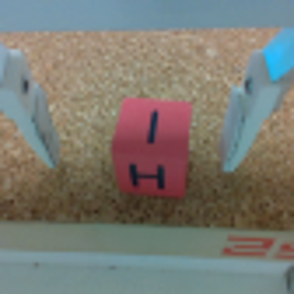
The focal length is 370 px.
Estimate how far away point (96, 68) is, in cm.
24.0
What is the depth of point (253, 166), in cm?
18.9
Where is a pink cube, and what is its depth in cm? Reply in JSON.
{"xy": [152, 141], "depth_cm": 15.7}
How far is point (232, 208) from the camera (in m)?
0.176
